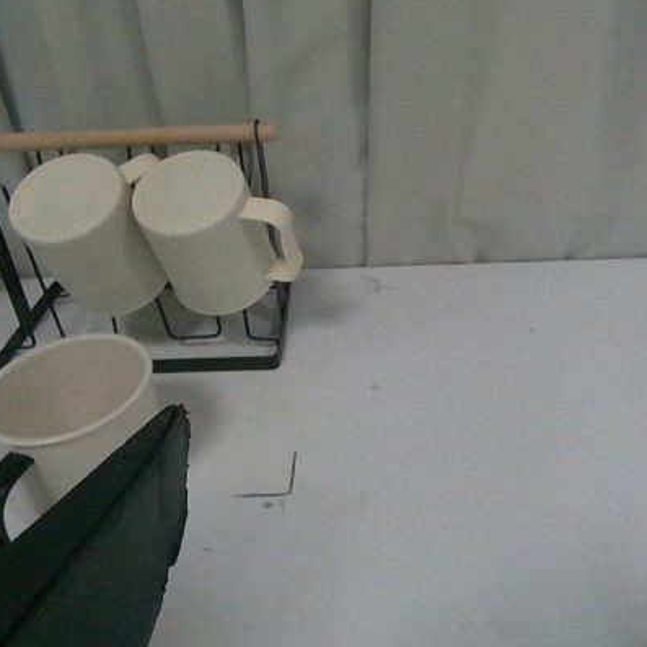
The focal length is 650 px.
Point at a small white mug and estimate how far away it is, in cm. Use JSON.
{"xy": [70, 206], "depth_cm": 41.5}
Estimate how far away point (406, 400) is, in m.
0.481
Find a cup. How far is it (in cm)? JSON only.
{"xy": [198, 214], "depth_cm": 41.1}
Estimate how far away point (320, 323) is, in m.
0.566
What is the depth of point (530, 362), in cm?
51.6
